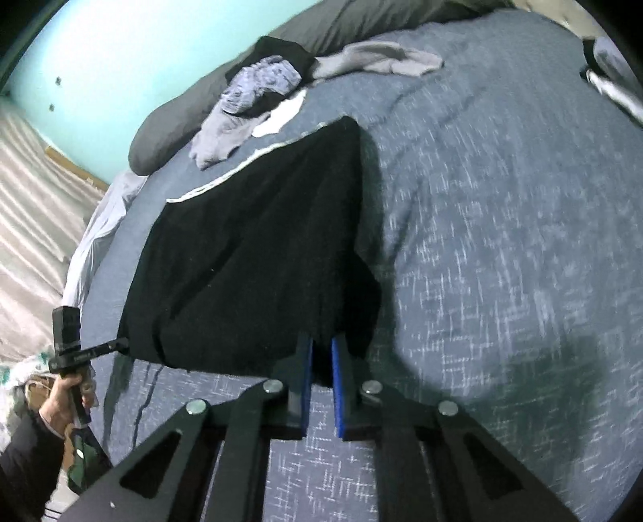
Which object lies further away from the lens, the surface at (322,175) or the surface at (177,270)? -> The surface at (177,270).
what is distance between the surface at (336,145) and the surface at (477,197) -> Approx. 15.6 centimetres.
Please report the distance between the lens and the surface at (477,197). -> Approx. 15.6 centimetres.
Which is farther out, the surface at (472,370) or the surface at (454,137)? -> The surface at (454,137).
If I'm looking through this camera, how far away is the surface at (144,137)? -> Approx. 83.1 centimetres.
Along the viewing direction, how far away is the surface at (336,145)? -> Approx. 24.0 centimetres.
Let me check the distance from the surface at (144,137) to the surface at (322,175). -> Approx. 120.2 centimetres.
